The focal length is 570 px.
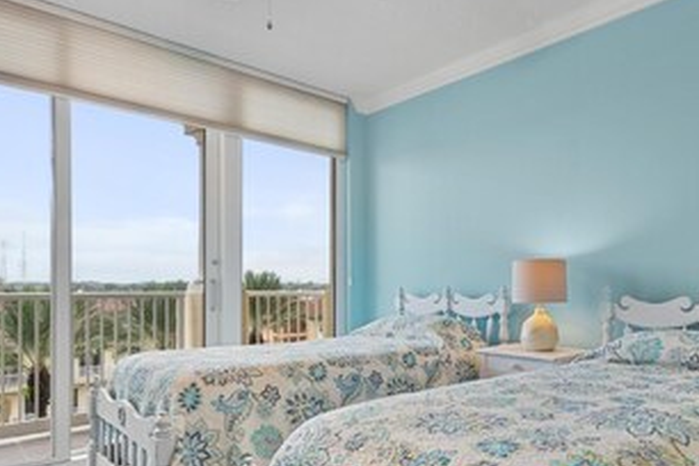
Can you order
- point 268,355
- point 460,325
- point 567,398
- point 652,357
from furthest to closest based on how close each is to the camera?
1. point 460,325
2. point 268,355
3. point 652,357
4. point 567,398

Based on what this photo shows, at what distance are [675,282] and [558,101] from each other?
1.27 metres

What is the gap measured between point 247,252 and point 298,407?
74.4 inches

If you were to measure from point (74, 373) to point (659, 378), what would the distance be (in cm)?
334

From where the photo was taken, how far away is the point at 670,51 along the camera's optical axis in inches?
108

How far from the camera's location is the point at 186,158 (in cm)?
411

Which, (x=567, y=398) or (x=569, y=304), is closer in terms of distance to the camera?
(x=567, y=398)

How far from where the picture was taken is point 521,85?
3.54 meters

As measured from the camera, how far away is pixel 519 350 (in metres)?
2.98

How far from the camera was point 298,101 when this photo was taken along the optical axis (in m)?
4.50

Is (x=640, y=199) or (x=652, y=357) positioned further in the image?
(x=640, y=199)

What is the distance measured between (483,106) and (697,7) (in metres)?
1.42

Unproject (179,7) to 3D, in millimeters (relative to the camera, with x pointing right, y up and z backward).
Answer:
(-890, 1214, -3408)

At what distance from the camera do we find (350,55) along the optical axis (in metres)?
3.98

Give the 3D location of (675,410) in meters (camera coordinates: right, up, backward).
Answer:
(0.88, -0.48, -1.39)

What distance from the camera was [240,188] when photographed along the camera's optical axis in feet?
13.7

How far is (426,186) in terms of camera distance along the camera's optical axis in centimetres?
422

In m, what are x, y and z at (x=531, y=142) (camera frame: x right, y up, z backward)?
(1.14, 0.55, -3.45)

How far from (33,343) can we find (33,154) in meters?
1.24

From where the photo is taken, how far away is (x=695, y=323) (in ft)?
7.98

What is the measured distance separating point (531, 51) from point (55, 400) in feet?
11.4

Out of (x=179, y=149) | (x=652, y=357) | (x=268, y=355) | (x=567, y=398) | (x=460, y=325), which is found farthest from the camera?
(x=179, y=149)

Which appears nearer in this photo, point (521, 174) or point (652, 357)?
point (652, 357)
